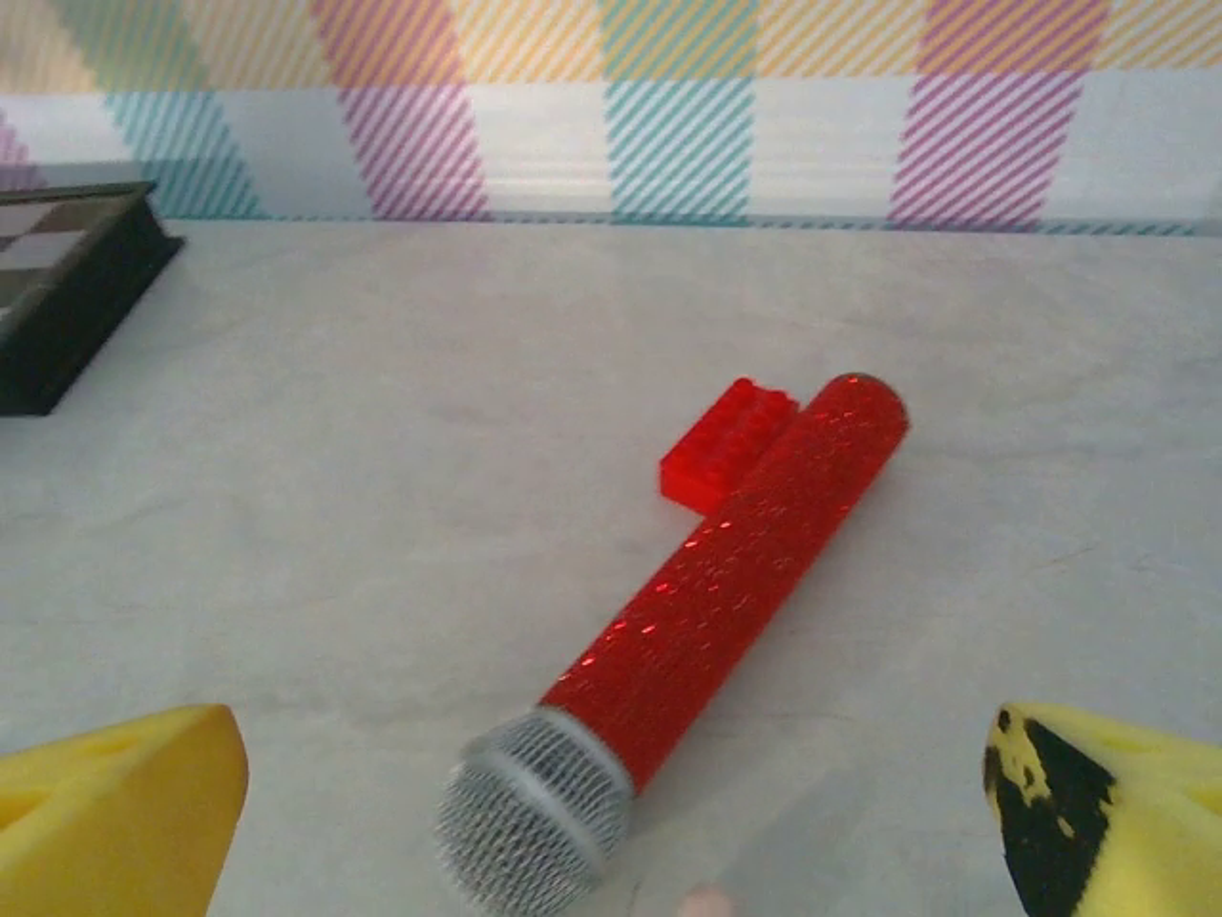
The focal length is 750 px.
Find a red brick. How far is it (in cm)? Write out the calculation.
Pixel: (726, 440)
Edge pixels: (674, 501), (770, 390)
Apparent size = √((770 − 674)² + (501 − 390)²) = 147 px
Actual size ≈ 6.4 cm
Depth = focal length × actual size / apparent size = 750 × 6.4 / 147 = 32.7 cm
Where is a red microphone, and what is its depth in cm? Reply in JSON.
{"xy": [716, 593], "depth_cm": 23.8}
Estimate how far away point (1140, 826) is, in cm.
6.7
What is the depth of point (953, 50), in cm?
40.2
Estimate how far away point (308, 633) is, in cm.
28.2
